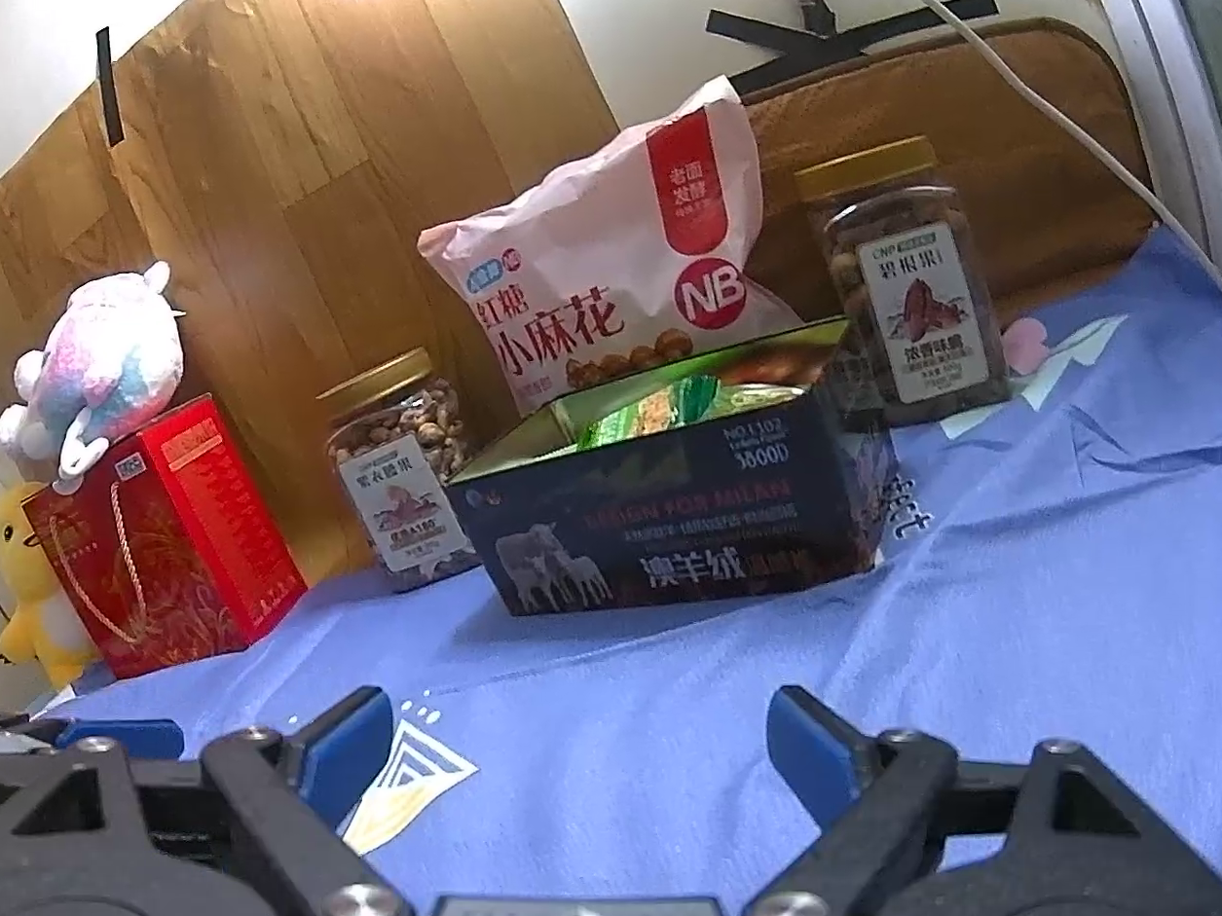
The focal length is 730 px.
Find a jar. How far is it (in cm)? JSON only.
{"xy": [398, 438], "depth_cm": 49.3}
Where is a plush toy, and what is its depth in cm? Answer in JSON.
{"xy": [106, 368], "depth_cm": 46.2}
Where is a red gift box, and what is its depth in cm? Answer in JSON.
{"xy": [170, 562], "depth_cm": 52.5}
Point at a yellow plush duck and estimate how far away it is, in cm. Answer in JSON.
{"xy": [47, 628], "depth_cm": 59.5}
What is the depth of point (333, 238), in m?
0.527
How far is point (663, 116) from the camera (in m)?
0.460
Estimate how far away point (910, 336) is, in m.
0.386
